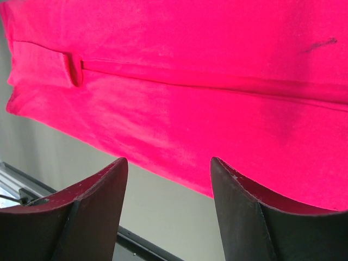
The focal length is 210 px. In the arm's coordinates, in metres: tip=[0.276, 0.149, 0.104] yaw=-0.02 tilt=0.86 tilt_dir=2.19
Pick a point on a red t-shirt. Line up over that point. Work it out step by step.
Red t-shirt: pixel (190, 82)
Spot straight below the gripper: (218, 137)
Error right in the image ≈ -0.033 m
Error up in the image ≈ 0.055 m
Image right, in the arm's axes = (cos(yaw), sin(yaw)) = (cos(-0.02), sin(-0.02)) = (1.000, -0.020)
Image up, in the arm's axes = (-sin(yaw), cos(yaw)) = (0.020, 1.000)
Move = error right · image right + error up · image up = -0.033 · (1.000, -0.020) + 0.055 · (0.020, 1.000) = (-0.032, 0.056) m
New position = tip + move = (0.276, 0.149) + (-0.032, 0.056) = (0.244, 0.205) m
Length of the move = √((-0.032)² + 0.056²) = 0.064 m
Lined up before moving (within 0.02 m)? 0.064 ≥ 0.02, so no
